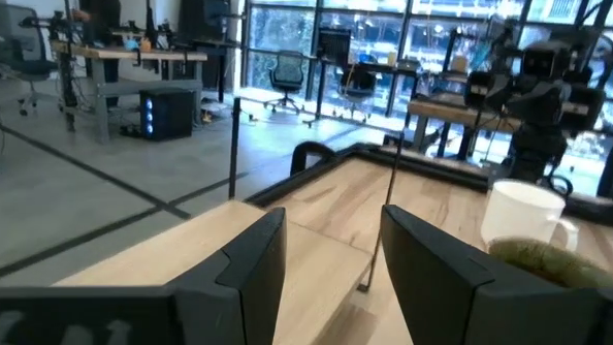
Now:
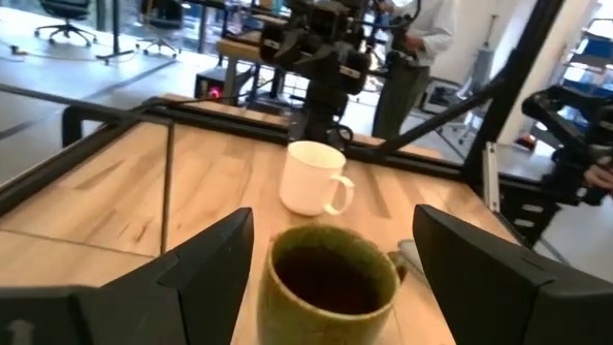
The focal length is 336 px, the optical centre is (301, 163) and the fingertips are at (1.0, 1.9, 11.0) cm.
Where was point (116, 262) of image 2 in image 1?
[339, 248]
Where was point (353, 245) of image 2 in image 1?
[579, 273]
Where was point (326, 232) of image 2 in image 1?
[547, 253]
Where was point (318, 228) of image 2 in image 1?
[539, 245]
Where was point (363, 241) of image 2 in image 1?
[594, 269]
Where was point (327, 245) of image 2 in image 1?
[548, 267]
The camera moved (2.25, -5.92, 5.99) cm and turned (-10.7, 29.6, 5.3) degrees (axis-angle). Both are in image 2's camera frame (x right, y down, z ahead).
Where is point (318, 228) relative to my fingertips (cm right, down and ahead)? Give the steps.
In image 1: (539, 245)
Lens distortion: small
With the camera's turn undone = (539, 245) rotated by (10.7, -29.6, -5.3) degrees = (335, 160)
Disparity in y = 160 - 228 = -68 px
Pixels from centre = 160 - 163 = -3 px
Depth = (focal length * move down - pixels from centre * move ahead) / disparity = (336 * (-5.92) - (-3) * 5.99) / (-68) = (-1989.12 - (-17.97)) / (-68) = -1971.15 / (-68) = 29.0 cm
Right of the camera = (x - centre x) * depth / focal length = (318 - 301) * 29.0 / 336 = 1.5 cm
Down from the camera = (y - centre y) * depth / focal length = (228 - 163) * 29.0 / 336 = 5.6 cm
Offset = (right, down, depth) - fingertips = (1.5, 5.6, 29.0) - (1.0, 1.9, 11.0) = (0.5, 3.7, 18.0) cm
Would the fingertips close on that exact spot? no
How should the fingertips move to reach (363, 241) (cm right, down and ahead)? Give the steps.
In image 1: (594, 269)
Lens distortion: small
With the camera's turn undone = (594, 269) rotated by (10.7, -29.6, -5.3) degrees = (369, 172)
Disparity in y = 172 - 241 = -69 px
Pixels from centre = 172 - 163 = 9 px
Depth = (focal length * move down - pixels from centre * move ahead) / disparity = (336 * (-5.92) - 9 * 5.99) / (-69) = (-1989.12 - 53.91) / (-69) = -2043.03 / (-69) = 29.6 cm
Right of the camera = (x - centre x) * depth / focal length = (363 - 301) * 29.6 / 336 = 5.5 cm
Down from the camera = (y - centre y) * depth / focal length = (241 - 163) * 29.6 / 336 = 6.9 cm
Offset = (right, down, depth) - fingertips = (5.5, 6.9, 29.6) - (1.0, 1.9, 11.0) = (4.5, 5.0, 18.6) cm
Would the fingertips close on that exact spot? no
